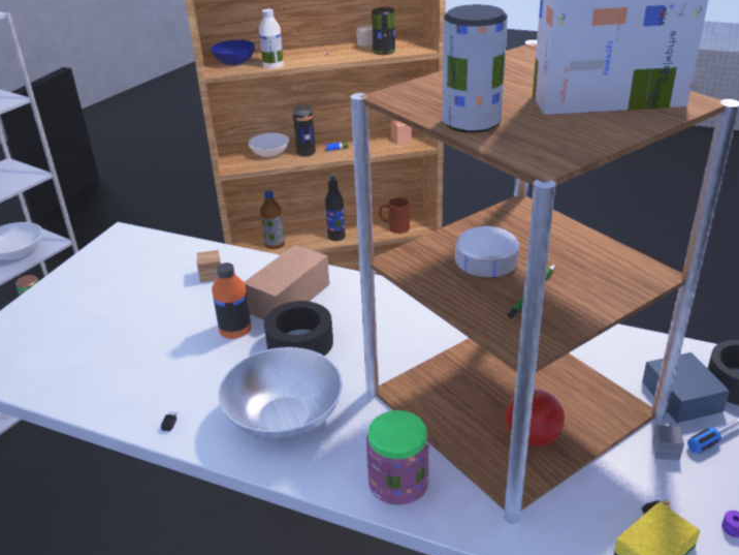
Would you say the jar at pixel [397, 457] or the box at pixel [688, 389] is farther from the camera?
The box
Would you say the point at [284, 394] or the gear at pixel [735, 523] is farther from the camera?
The point at [284, 394]
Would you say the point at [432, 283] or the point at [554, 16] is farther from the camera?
The point at [432, 283]
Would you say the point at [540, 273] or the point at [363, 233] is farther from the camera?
The point at [363, 233]
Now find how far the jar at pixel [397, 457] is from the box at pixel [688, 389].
Roughly 46.4 cm
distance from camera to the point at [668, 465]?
Roughly 108.9 cm
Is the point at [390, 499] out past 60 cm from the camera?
Yes
